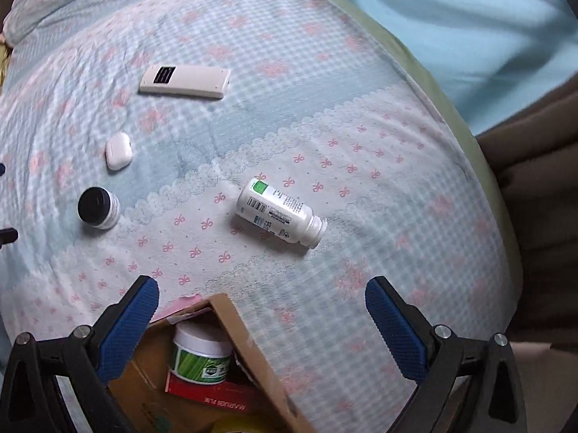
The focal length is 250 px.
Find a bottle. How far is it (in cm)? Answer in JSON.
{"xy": [280, 212], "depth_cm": 27.5}
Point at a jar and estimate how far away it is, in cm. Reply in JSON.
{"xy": [98, 208], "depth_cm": 26.9}
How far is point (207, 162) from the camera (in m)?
0.335
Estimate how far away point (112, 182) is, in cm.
32.3
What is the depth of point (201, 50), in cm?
37.9
